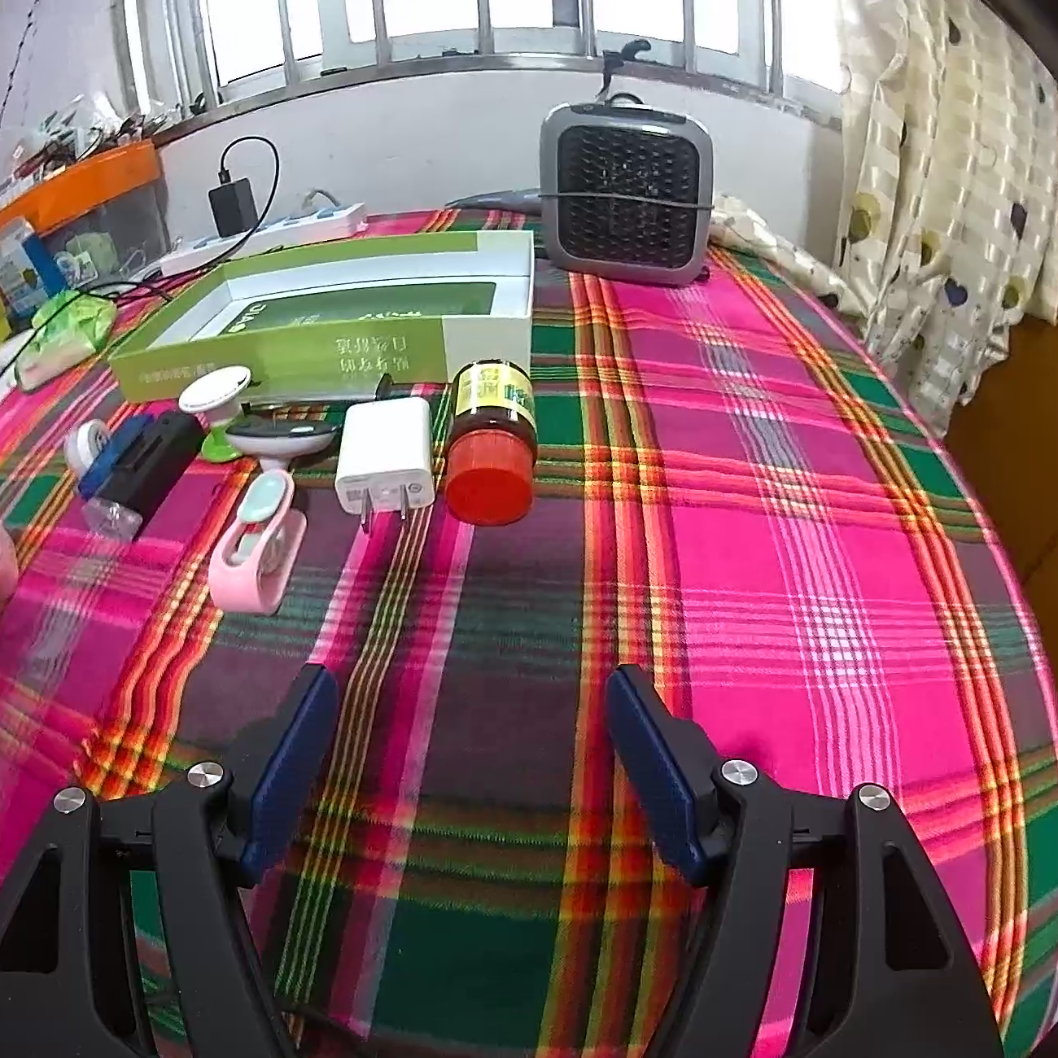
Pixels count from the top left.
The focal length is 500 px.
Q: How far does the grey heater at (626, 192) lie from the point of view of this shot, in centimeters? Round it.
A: 25 centimeters.
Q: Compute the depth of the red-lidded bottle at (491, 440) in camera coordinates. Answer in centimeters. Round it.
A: 15 centimeters.
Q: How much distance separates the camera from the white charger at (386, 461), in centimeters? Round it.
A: 16 centimeters.
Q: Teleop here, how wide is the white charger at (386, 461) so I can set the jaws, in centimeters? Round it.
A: 3 centimeters.
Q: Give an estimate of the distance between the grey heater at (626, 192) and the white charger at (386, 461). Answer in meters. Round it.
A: 0.25 meters.
